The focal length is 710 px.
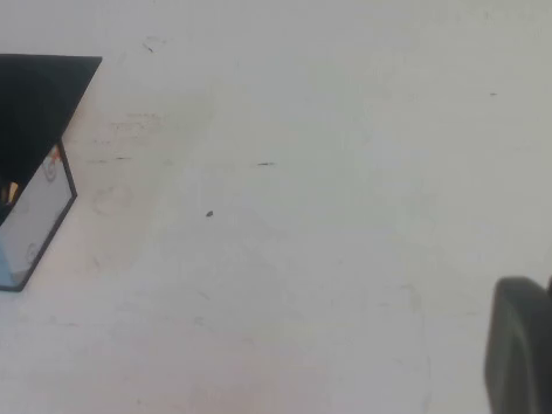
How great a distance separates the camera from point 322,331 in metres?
0.284

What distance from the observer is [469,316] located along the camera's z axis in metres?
0.285

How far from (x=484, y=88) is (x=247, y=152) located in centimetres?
14.8

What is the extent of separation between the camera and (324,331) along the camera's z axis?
0.283 metres

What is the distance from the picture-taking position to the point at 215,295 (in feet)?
0.992

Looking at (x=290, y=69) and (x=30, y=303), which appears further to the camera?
(x=290, y=69)

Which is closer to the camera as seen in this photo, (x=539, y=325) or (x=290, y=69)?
(x=539, y=325)

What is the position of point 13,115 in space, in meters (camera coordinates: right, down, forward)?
(-0.128, -0.045, 0.348)

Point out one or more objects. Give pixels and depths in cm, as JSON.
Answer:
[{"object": "case", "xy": [35, 219], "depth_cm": 32.5}]

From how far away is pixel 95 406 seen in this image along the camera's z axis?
26.4 centimetres

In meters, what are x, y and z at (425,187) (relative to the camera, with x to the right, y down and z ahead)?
(0.074, -0.010, 0.351)

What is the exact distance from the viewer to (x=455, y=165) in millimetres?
363

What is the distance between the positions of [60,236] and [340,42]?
0.237m

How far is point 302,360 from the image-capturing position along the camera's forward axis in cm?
27.3

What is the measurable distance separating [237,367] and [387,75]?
23.6 cm

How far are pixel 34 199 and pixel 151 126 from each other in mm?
103

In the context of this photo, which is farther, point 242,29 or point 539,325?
point 242,29

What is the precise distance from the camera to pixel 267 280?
0.308 meters
